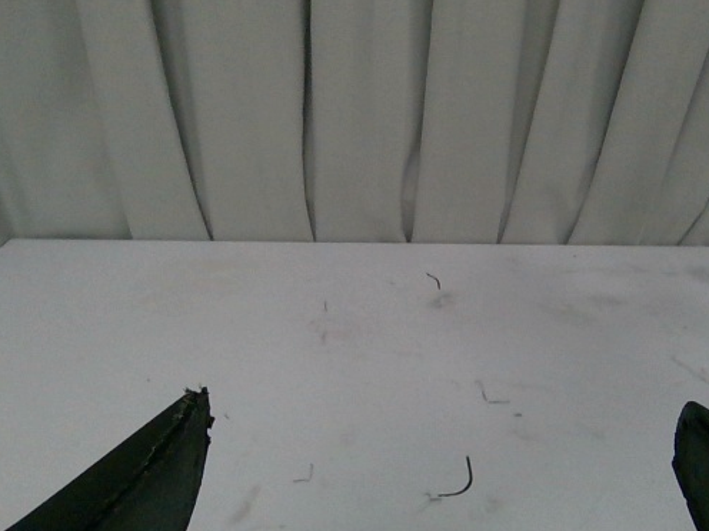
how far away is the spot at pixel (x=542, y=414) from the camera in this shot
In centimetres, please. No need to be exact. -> 45
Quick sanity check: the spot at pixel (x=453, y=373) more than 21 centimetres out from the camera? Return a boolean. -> true
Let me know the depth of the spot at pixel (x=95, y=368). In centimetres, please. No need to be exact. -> 50
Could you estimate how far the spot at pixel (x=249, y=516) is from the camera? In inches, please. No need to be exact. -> 15
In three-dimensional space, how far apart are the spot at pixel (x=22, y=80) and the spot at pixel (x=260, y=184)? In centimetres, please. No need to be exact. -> 25
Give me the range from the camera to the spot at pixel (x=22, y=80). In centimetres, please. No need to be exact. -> 58
